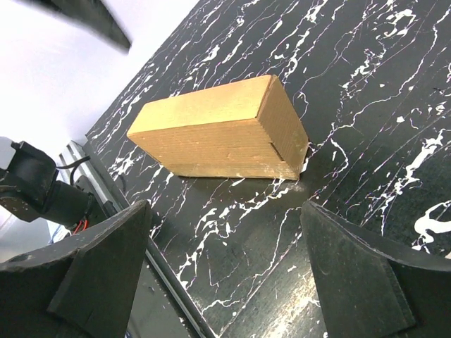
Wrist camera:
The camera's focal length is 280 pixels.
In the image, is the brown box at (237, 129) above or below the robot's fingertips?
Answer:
In the image, the brown box at (237, 129) is above the robot's fingertips.
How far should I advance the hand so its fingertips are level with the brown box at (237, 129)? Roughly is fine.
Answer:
The brown box is 10 cm ahead.
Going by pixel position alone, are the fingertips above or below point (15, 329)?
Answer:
In the photo, the fingertips are above point (15, 329).
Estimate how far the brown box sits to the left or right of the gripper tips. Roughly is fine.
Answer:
Something like 1 cm to the right.
